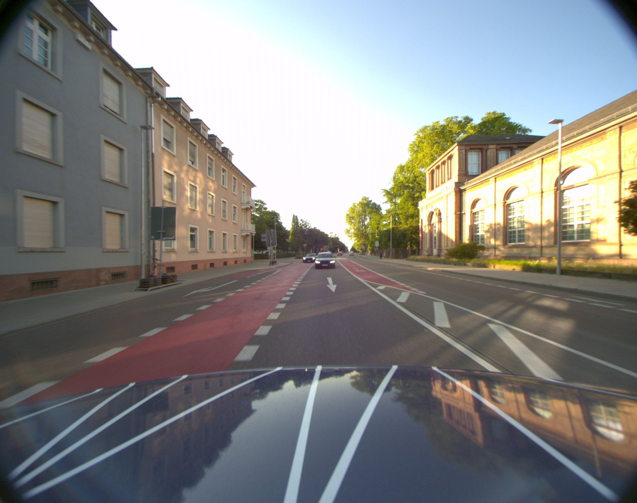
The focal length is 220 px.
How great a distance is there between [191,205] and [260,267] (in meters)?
8.60

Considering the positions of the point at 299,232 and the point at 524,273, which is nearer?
the point at 524,273

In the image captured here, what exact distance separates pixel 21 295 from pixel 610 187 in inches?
1215

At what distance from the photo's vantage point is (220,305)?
7.32m

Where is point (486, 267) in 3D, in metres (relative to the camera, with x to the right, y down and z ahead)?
(13.45, 1.09, 17.98)

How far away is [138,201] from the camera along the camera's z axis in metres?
12.6

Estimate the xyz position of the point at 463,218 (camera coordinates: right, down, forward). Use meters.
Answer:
(19.02, -4.63, 29.67)

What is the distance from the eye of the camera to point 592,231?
15865mm

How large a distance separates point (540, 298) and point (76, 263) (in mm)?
18325

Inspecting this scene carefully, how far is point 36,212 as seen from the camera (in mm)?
8279

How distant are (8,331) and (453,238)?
1424 inches

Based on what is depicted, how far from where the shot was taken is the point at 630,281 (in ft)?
32.1

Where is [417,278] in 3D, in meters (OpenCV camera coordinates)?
(5.97, 1.49, 13.67)

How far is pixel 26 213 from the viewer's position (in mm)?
7991

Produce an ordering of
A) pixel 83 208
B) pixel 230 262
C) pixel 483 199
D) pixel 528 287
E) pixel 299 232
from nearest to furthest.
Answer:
pixel 83 208, pixel 528 287, pixel 230 262, pixel 483 199, pixel 299 232

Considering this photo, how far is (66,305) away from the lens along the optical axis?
764 cm

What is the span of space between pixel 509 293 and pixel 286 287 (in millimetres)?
9384

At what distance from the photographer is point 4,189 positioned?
7316mm

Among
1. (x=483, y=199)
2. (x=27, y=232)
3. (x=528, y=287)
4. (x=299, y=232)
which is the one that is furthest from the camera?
(x=299, y=232)

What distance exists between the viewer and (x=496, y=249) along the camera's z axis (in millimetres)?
24239

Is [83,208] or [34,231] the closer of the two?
[34,231]

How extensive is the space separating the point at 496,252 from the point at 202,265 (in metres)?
29.6
